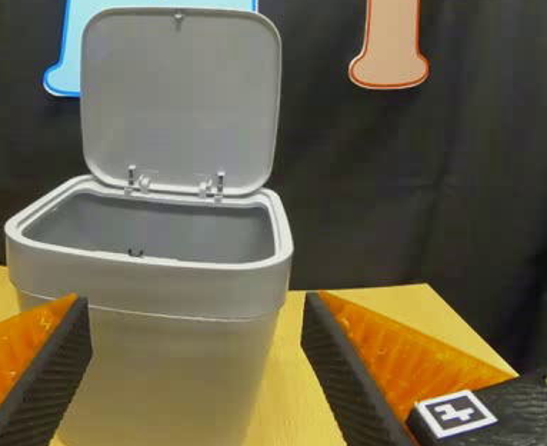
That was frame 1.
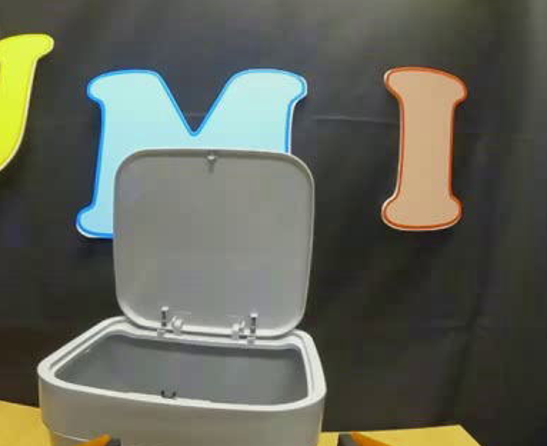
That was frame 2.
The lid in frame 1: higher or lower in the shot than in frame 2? higher
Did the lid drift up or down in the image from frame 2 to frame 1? up
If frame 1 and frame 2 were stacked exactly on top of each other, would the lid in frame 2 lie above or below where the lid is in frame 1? below
